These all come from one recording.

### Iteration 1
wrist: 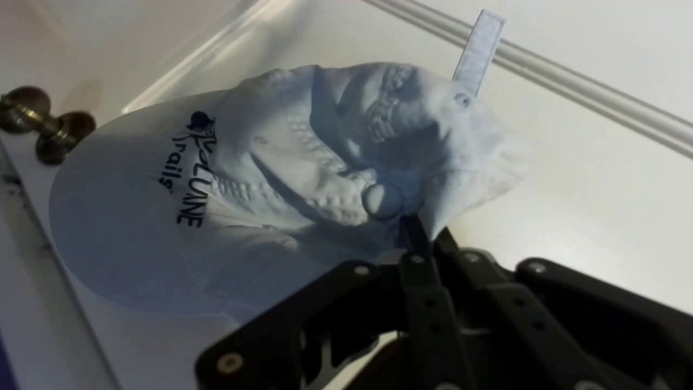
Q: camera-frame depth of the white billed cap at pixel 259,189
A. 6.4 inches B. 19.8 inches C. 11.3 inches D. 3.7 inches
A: A
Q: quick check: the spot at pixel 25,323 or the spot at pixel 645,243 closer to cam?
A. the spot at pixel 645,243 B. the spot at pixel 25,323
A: A
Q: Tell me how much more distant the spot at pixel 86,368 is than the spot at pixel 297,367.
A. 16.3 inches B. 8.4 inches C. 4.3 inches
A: B

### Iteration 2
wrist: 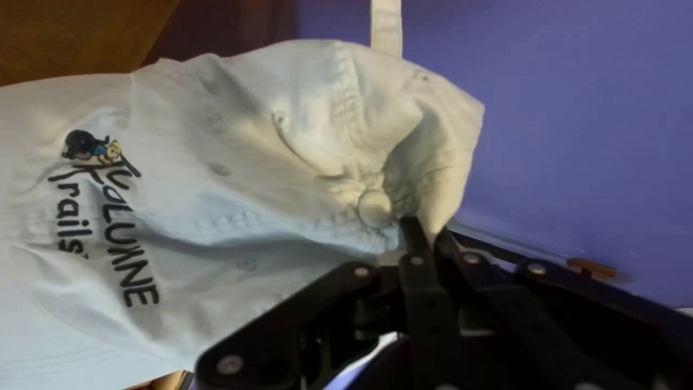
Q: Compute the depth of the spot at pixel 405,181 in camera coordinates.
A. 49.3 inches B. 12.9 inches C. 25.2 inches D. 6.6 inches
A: D
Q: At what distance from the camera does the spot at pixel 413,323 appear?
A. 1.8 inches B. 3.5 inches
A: B
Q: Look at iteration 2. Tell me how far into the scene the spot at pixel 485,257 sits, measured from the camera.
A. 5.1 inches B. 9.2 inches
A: A
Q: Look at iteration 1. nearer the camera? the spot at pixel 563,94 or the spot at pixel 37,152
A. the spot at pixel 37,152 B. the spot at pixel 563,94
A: B
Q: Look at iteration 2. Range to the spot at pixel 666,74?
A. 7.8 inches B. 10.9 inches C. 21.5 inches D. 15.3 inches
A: C
